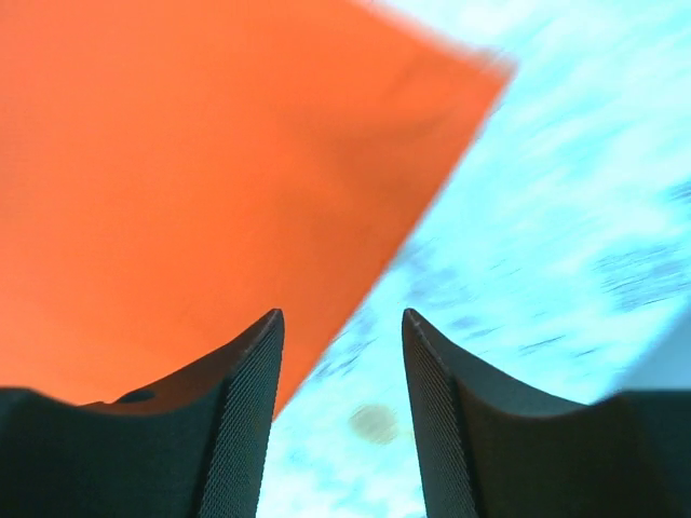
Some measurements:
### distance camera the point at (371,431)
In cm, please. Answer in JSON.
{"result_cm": 29.6}

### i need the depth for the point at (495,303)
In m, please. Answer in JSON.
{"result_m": 0.268}

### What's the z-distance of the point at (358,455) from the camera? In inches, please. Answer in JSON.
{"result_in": 11.9}

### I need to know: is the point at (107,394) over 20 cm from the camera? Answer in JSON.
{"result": true}

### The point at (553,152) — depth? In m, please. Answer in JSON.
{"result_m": 0.242}

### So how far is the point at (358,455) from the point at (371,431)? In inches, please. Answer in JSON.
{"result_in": 0.9}

